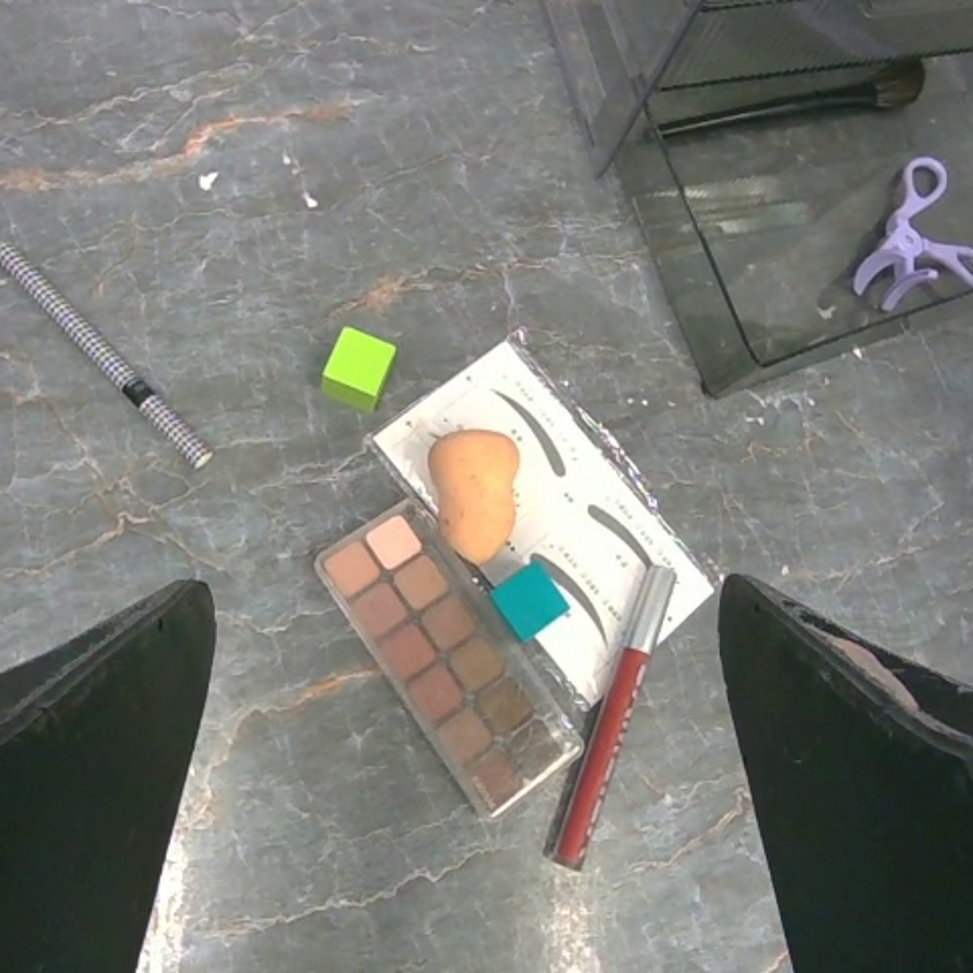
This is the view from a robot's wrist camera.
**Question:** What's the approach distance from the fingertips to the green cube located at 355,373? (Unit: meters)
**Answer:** Still 0.193 m.

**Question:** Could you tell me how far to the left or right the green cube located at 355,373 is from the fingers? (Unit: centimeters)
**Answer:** I'd say 4.7 cm left.

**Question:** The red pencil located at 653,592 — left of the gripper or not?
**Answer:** No.

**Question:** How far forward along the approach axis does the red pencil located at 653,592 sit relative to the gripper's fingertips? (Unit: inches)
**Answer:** About 5.1 in along the axis.

